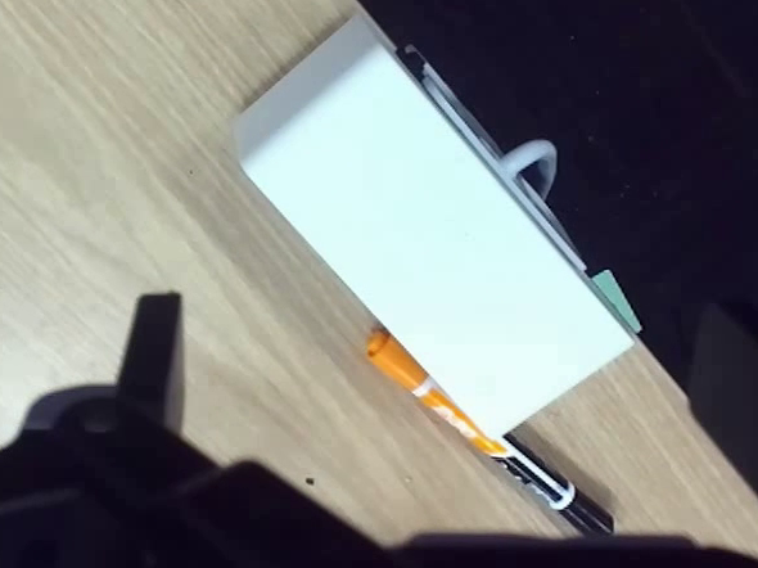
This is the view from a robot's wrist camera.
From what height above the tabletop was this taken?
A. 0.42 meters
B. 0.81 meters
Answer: A
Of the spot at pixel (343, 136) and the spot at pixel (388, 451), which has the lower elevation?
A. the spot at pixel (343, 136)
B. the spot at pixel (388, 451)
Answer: B
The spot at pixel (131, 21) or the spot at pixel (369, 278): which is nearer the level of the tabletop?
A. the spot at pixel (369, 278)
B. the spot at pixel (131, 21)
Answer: B
